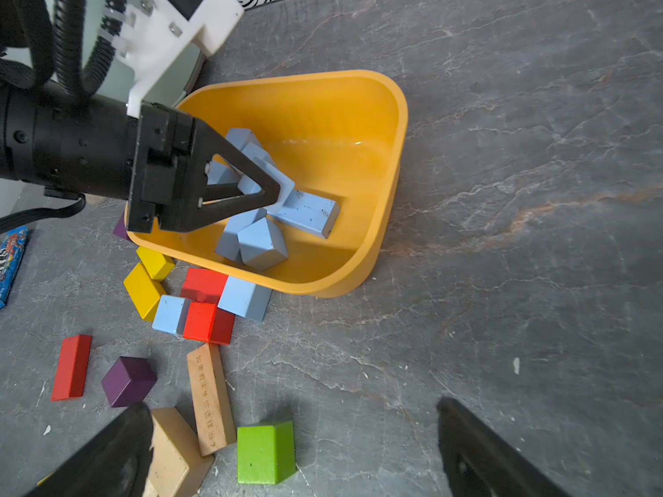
Point (273, 236) closer than 0.3 metres to the lens?
A) No
B) Yes
B) Yes
does point (209, 285) exceed 0.18 metres in distance from the camera
A) Yes
B) No
A) Yes
What is the depth value of point (236, 65)?
A) 0.568 metres
B) 0.390 metres
B) 0.390 metres
Can you measure point (478, 90) to point (209, 285)?
A) 1.155 metres
B) 2.336 metres
C) 0.571 metres
D) 0.282 metres
D) 0.282 metres
What's the camera depth reading for point (422, 330)?
A) 0.214 metres
B) 0.148 metres
C) 0.311 metres
A) 0.214 metres
Point (616, 446) closer than point (553, 5)?
A) Yes
B) No
A) Yes
From the camera, how far is point (478, 90)?
A) 0.539 metres
B) 0.265 metres
B) 0.265 metres
